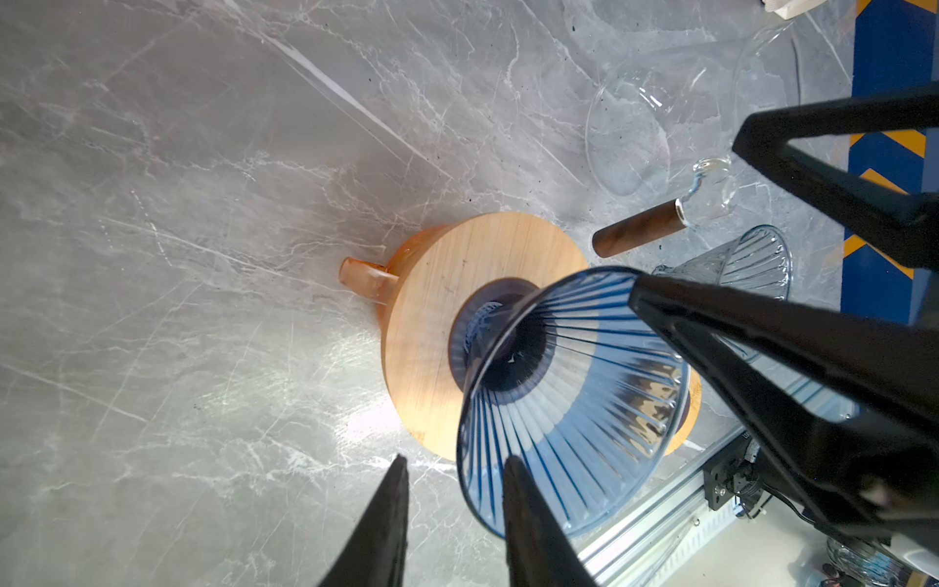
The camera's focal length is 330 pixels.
If the photo were cut vertically halfway between the wooden handle at pixel x=637, y=234 and the wooden collar at pixel x=433, y=316, would the wooden handle at pixel x=637, y=234 be on the left or right piece?
right

From the wrist camera's view, if the gripper slides left, is it moving toward or away from the wooden handle at pixel x=637, y=234?
away from

